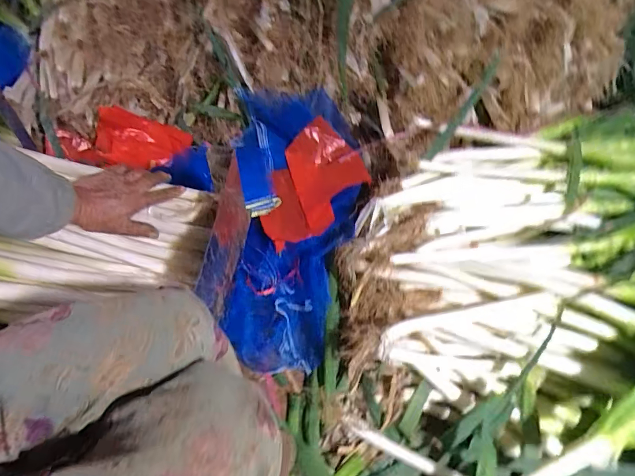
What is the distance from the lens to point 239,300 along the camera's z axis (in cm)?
72.3

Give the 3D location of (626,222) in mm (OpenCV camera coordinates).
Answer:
(550, -28, 731)

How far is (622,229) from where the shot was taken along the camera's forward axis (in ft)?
2.394

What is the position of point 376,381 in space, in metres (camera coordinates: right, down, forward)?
(0.103, 0.249, 0.715)

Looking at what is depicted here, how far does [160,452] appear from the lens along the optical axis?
10.58 inches

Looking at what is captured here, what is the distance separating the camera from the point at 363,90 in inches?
36.45

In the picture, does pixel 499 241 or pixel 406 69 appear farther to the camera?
pixel 406 69

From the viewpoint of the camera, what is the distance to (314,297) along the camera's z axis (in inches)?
31.73

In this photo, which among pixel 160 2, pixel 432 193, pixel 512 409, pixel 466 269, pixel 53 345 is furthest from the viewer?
pixel 160 2

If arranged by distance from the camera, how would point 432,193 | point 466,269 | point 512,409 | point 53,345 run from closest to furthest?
point 53,345 → point 512,409 → point 466,269 → point 432,193

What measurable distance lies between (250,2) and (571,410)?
3.202 feet

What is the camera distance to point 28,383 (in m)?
0.310

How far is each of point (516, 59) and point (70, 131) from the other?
3.361ft

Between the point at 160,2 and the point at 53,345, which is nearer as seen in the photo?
the point at 53,345

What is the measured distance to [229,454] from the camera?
27.8 cm

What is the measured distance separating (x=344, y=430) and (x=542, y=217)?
52.4 centimetres

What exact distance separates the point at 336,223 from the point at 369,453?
0.407m

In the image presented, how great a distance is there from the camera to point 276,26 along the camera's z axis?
82.3cm

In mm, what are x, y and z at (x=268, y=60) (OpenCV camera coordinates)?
(-105, -376, 871)

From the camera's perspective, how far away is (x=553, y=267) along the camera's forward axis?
73.0 centimetres

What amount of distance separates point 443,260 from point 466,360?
173 millimetres

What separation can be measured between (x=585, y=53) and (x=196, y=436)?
0.989 meters

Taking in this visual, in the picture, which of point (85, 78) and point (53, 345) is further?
point (85, 78)
